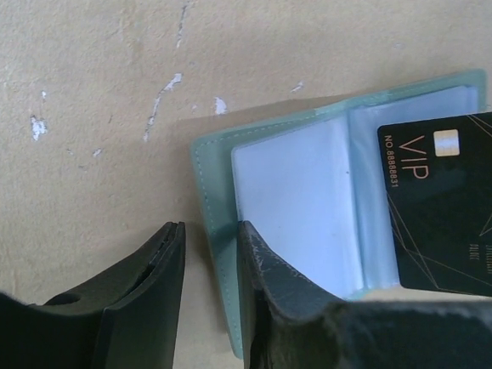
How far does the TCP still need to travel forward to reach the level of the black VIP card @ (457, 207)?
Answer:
Still 1.0 cm.
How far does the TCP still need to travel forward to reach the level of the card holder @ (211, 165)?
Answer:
Still 2.5 cm.
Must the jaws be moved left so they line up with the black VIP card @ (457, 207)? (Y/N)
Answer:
N.
